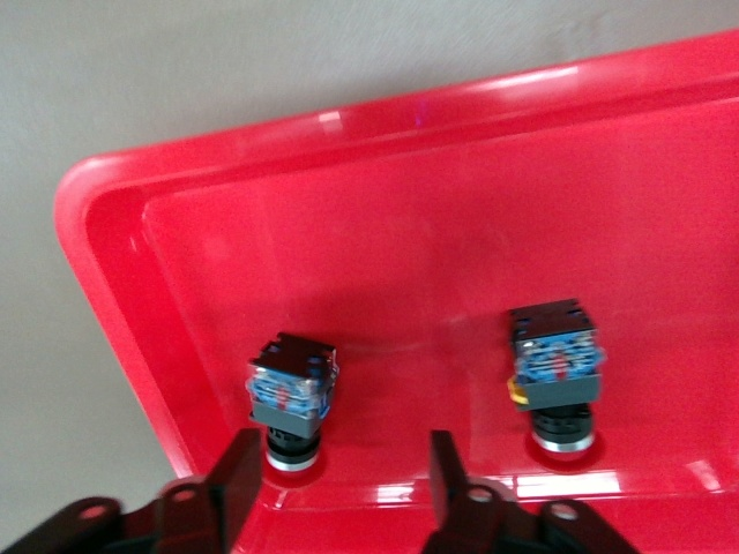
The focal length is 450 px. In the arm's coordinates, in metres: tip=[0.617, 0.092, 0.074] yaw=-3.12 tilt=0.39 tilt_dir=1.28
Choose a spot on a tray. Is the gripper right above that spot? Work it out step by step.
Tray: pixel (378, 230)
Spot straight below the gripper: (371, 331)
Offset right in the picture ≈ 0.005 m
Offset up in the picture ≈ 0.057 m
Picture right, in the arm's axes = (cos(yaw), sin(yaw)) = (cos(-3.12), sin(-3.12)) = (-1.000, -0.022)
Picture up, in the arm's axes = (-sin(yaw), cos(yaw)) = (0.022, -1.000)
Move = offset right × picture right + offset up × picture up = 0.005 × (-1.000, -0.022) + 0.057 × (0.022, -1.000) = (-0.004, -0.057) m
Target = tip + move = (0.617, 0.092) + (-0.004, -0.057) = (0.613, 0.035) m
Length of the move = √((-0.004)² + (-0.057)²) = 0.057 m
Lined up (within 0.02 m)? 0.057 ≥ 0.02, so no
